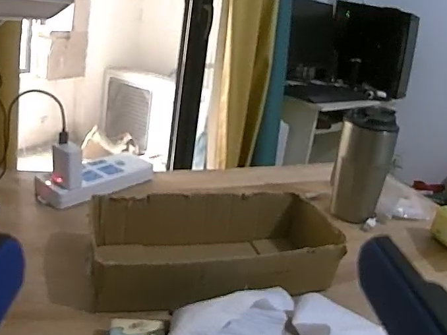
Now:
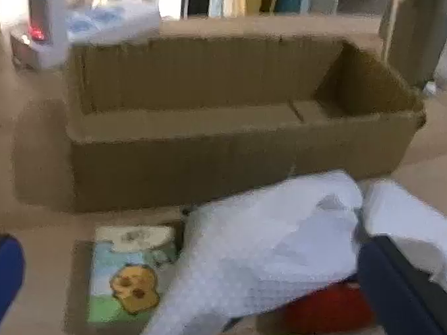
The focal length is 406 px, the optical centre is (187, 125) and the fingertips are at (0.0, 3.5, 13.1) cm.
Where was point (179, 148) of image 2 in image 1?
[168, 271]
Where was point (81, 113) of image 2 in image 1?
[95, 245]
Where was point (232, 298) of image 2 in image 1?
out of view
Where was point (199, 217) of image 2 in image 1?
[179, 312]
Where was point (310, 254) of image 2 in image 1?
out of view
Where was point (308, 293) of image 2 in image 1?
out of view
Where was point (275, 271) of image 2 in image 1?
out of view
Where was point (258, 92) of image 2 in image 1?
[225, 234]
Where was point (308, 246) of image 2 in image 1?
[249, 330]
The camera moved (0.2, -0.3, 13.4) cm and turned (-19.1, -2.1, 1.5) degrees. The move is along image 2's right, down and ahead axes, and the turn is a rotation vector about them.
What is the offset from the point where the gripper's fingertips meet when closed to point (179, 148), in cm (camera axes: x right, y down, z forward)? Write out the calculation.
Same point in image 1: (168, 271)
Lens distortion: too large to triangulate
Estimated depth ≈ 23.3 cm
Right of the camera = (x − centre x) × depth ÷ focal length = (179 − 187) × 23.3 ÷ 406 = -0.5 cm
Down from the camera = (y − centre y) × depth ÷ focal length = (148 − 125) × 23.3 ÷ 406 = 1.3 cm
Offset = (right, down, depth) − fingertips = (-0.5, 1.3, 23.3) − (0.0, 3.5, 13.1) = (-0.5, -2.2, 10.2) cm
Would closing now pinch that exact spot? no
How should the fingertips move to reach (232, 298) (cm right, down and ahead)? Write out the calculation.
Same point in image 1: out of view, so can't triangulate
Estimated depth ≈ 15.4 cm
Right of the camera ≈ 1.8 cm
Down from the camera ≈ 7.1 cm
Offset = (right, down, depth) − fingertips = (1.8, 7.1, 15.4) − (0.0, 3.5, 13.1) = (1.8, 3.6, 2.3) cm
Would closing now pinch that exact spot? no
